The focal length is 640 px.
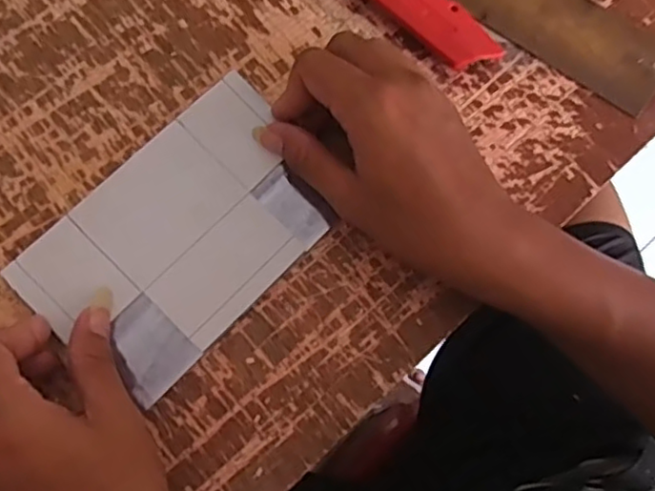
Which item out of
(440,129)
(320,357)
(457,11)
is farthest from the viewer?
(457,11)

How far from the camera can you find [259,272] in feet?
1.15

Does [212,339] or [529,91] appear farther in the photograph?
[529,91]

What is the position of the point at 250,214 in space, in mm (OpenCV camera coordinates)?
(-43, -18, 353)

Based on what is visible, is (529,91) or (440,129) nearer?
(440,129)

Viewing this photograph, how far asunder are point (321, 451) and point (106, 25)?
27.6 cm

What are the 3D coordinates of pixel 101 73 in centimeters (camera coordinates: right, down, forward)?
(-13.3, -10.1, 37.2)

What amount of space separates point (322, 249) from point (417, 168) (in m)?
0.08

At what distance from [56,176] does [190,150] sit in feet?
0.25

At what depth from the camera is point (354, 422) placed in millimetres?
342

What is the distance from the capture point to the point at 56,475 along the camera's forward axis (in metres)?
0.26

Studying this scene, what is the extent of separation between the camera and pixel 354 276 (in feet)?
1.17

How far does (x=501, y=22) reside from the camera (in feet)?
1.29

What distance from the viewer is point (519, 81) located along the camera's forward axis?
1.278ft

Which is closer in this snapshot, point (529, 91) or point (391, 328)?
point (391, 328)

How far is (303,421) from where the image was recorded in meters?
0.34

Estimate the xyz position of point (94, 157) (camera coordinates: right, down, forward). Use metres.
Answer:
(-0.133, -0.050, 0.361)

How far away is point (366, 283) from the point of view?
14.05 inches

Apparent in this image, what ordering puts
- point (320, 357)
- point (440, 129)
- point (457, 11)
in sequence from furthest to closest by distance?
point (457, 11)
point (320, 357)
point (440, 129)

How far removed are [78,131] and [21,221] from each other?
6.0 cm

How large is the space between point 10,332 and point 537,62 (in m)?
0.33

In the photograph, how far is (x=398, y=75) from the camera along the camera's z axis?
0.32m

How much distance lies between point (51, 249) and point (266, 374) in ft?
0.44
